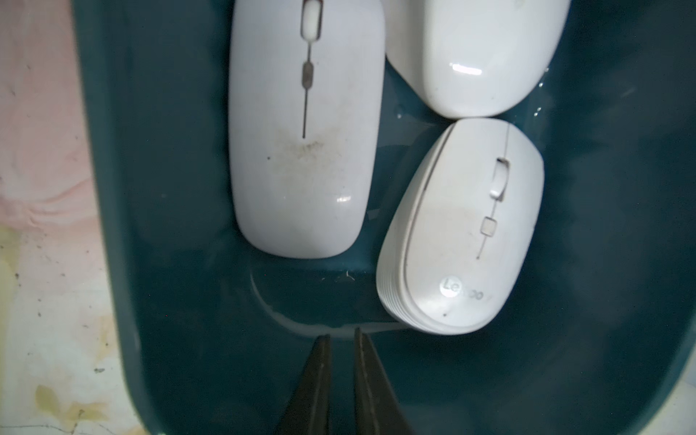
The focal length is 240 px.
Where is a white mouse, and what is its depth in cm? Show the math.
Pixel: (308, 50)
Edges: (229, 127), (378, 129)
Apparent span = √((378 - 229)² + (129 - 127)²) = 149 px
Physical span ≈ 5.5 cm
Distance = focal length · physical span / apparent span = 240 · 5.5 / 149 = 8.9 cm
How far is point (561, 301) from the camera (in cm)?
10.2
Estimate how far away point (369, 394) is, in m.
0.067
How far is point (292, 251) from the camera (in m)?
0.104
